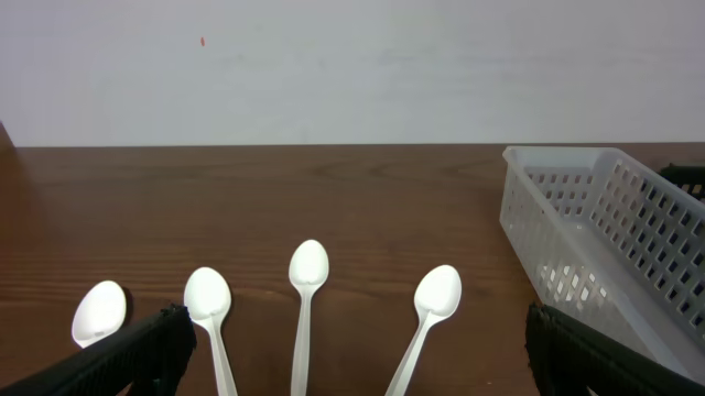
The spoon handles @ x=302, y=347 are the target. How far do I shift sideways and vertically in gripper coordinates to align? Left: 0.041 meters, down: 0.152 meters
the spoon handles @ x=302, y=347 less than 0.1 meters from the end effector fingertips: No
